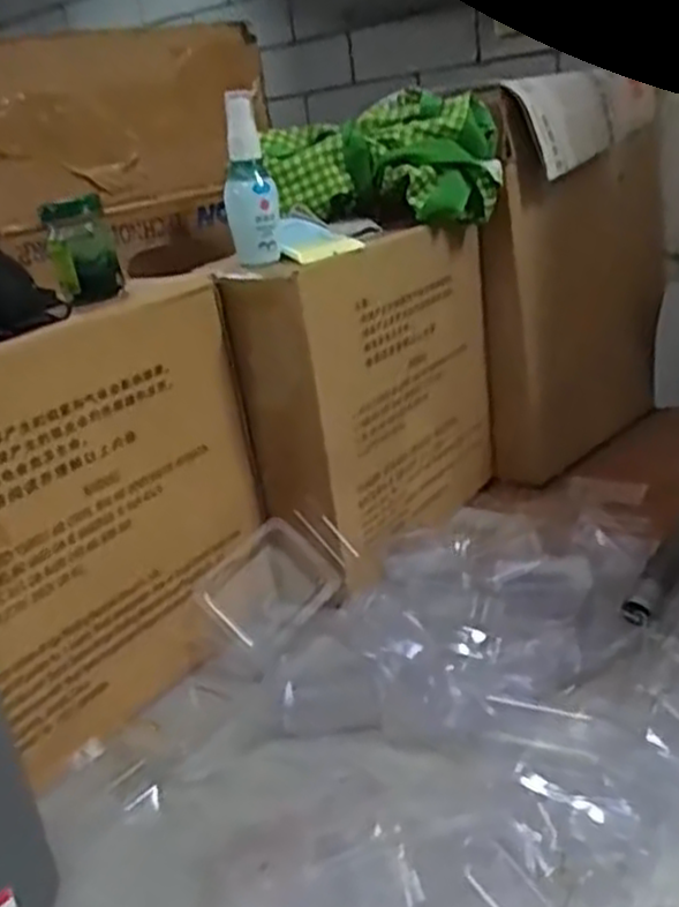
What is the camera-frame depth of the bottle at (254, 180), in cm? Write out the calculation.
Edge pixels: (239, 89), (257, 267)
Actual size across the view ~ 13.2 cm
Apparent size = sqrt((257 - 239)**2 + (267 - 89)**2) = 179 px
Focal length ~ 880 px
Depth = focal length * actual size / apparent size = 880 * 13.2 / 179 = 64.9 cm
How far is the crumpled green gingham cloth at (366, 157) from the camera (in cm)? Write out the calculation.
Edge pixels: (262, 154), (498, 154)
Actual size across the view ~ 20.6 cm
Apparent size = 498 - 262 = 236 px
Depth = focal length * actual size / apparent size = 880 * 20.6 / 236 = 76.8 cm
